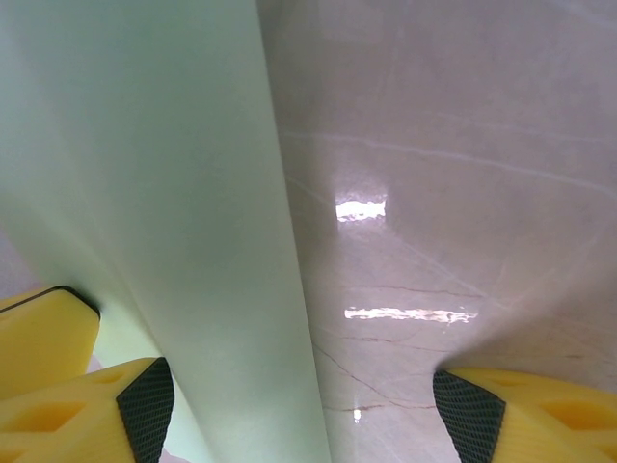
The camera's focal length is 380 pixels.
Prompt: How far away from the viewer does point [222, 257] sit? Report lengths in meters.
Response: 0.07 m

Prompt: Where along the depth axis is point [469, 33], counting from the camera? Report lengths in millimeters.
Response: 45 mm

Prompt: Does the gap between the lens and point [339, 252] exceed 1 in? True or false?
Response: true

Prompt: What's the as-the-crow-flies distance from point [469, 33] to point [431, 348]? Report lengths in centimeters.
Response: 6 cm

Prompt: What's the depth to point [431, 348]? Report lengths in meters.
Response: 0.08 m

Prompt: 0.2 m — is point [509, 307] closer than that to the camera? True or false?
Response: true

